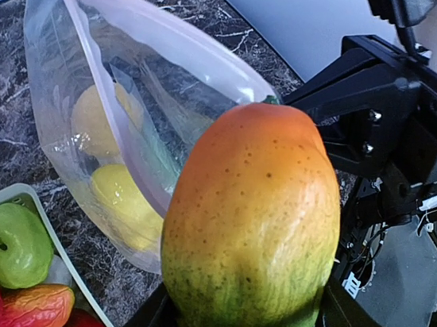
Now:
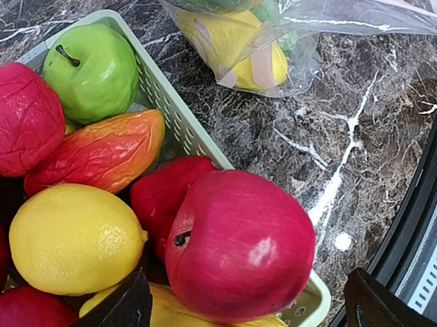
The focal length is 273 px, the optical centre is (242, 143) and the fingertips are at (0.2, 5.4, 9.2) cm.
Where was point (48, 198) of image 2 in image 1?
out of view
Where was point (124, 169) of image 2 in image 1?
out of view
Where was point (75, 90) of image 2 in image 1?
[6, 274]
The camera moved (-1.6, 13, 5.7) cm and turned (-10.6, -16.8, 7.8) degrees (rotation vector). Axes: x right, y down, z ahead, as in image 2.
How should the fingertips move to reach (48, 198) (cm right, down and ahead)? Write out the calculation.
Match in image 1: out of view, so can't triangulate
Estimated depth ≈ 11.5 cm
Right of the camera ≈ -10.1 cm
Down from the camera ≈ 2.9 cm
Offset = (right, down, depth) − fingertips = (-10.1, 2.9, 11.5) − (0.2, 5.4, 9.2) = (-10.3, -2.5, 2.3) cm
Between the fingers? no
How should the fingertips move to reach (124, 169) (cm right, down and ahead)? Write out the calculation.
Match in image 1: out of view, so can't triangulate
Estimated depth ≈ 16.7 cm
Right of the camera ≈ -7.8 cm
Down from the camera ≈ 1.7 cm
Offset = (right, down, depth) − fingertips = (-7.8, 1.7, 16.7) − (0.2, 5.4, 9.2) = (-8.0, -3.7, 7.5) cm
Between the fingers? no
